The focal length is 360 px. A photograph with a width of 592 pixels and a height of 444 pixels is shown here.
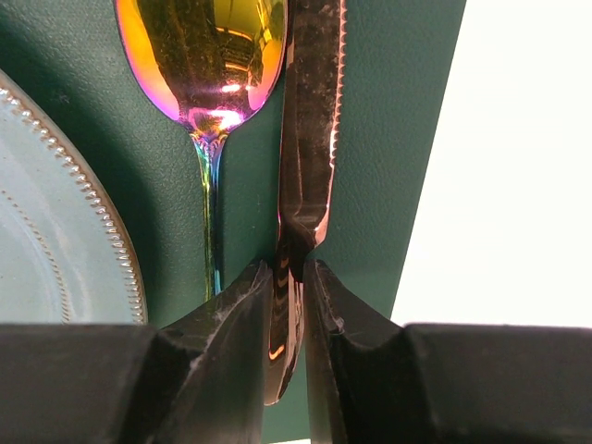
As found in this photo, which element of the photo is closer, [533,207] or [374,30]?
[374,30]

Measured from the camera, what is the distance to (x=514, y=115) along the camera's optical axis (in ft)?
0.46

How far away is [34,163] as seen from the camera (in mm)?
104

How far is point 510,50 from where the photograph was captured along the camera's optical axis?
5.03 inches

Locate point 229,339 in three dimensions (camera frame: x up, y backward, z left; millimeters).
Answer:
(-22, -66, 12)

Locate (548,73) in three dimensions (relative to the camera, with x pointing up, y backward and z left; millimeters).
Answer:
(54, -134, -95)

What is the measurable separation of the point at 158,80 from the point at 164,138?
0.03 m

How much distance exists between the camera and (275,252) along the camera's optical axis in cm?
15.1

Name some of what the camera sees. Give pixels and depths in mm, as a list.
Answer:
- green placemat (388, 139): 137 mm
- rainbow spoon (208, 55): 98 mm
- copper knife (312, 139): 120 mm

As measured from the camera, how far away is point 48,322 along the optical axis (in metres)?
0.14

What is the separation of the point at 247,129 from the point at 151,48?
4.0 cm

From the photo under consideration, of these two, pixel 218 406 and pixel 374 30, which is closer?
pixel 218 406

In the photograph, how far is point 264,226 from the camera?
0.15 metres

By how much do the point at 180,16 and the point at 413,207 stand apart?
0.11m

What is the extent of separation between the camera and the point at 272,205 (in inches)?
5.64

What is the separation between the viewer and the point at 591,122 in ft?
0.48

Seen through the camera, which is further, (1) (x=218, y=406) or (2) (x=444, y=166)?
(2) (x=444, y=166)

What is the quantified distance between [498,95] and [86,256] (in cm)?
16.0
